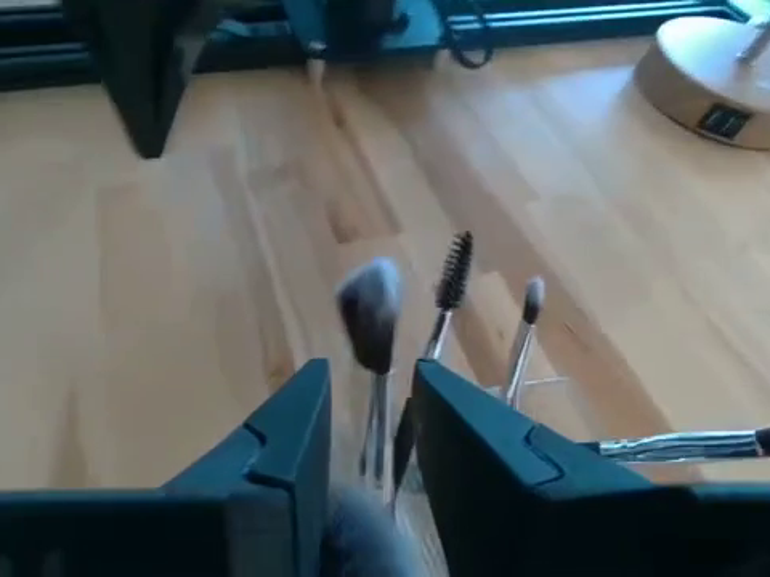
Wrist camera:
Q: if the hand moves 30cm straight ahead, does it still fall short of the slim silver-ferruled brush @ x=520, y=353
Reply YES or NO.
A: NO
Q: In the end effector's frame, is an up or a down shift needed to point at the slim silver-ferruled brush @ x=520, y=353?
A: down
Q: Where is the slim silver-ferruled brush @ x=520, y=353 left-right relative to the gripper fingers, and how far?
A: 8.8cm right
